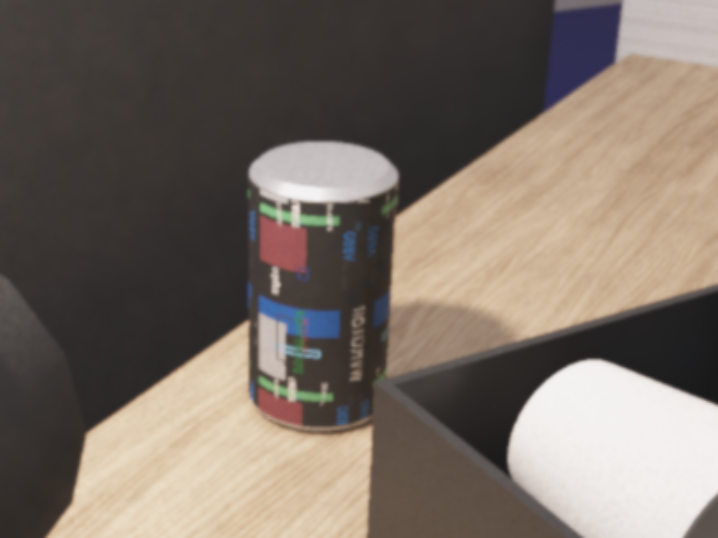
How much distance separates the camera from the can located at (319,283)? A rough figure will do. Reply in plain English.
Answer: Estimated at 54 cm.
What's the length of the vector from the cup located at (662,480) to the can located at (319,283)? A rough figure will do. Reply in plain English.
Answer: Looks like 17 cm.
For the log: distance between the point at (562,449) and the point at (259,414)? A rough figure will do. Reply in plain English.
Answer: Estimated: 17 cm.
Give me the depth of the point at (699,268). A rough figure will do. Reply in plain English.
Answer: Roughly 76 cm.
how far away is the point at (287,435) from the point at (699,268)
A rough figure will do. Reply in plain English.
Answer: Around 31 cm.
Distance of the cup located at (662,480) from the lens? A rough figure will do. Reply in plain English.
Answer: Somewhere near 42 cm.
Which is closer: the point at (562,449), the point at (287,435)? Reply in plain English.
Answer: The point at (562,449) is nearer the lens.
